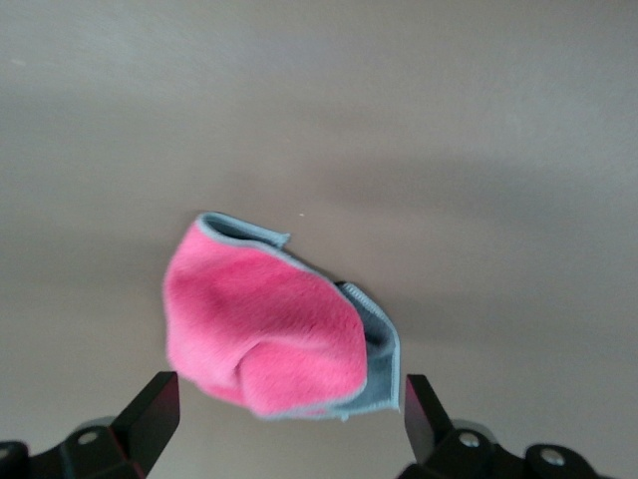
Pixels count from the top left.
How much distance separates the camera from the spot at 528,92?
22.9 cm
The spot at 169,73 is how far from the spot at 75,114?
6.5 cm
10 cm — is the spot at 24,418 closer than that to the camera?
no
